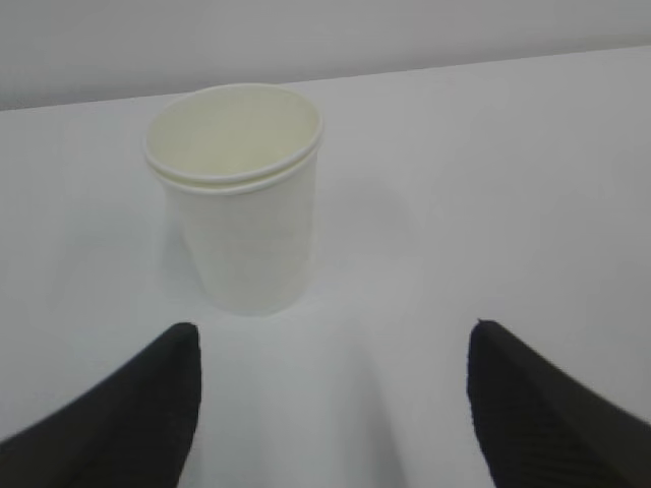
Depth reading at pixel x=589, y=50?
Around 50 centimeters
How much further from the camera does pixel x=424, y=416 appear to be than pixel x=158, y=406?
Around 10 centimeters
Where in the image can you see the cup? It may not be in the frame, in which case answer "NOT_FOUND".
x=239, y=193
